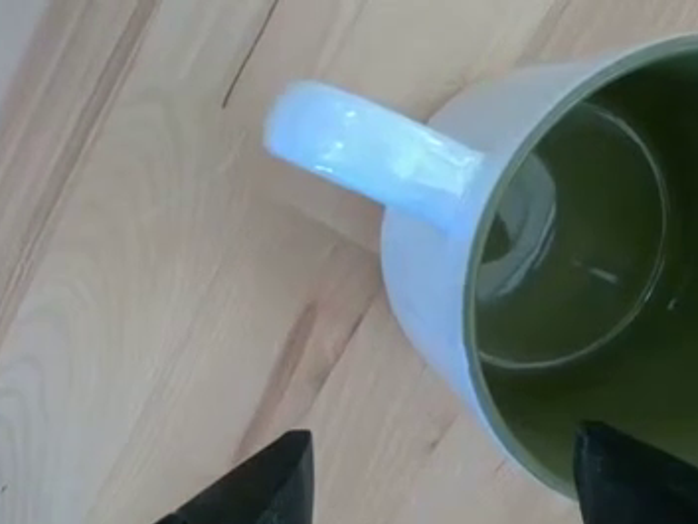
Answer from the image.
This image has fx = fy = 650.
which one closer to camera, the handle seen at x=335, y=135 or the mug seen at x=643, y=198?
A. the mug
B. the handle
B
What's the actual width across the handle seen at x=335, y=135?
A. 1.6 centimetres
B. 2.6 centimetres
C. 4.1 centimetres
A
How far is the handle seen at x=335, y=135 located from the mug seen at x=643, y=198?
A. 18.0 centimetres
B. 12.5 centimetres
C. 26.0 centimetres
B
